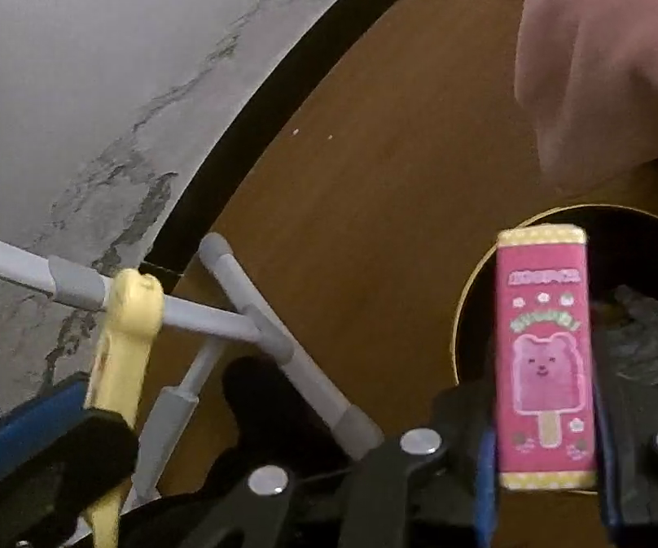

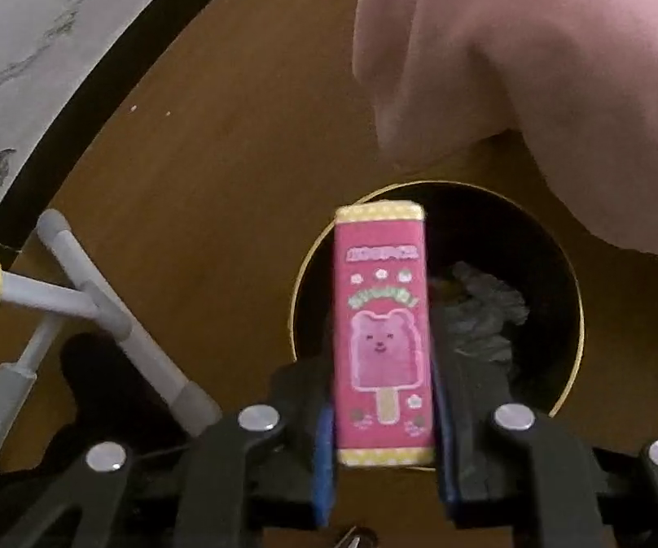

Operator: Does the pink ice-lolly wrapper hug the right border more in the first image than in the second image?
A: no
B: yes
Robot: B
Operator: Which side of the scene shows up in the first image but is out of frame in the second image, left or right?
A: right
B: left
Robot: B
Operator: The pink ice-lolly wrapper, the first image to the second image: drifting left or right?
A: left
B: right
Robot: A
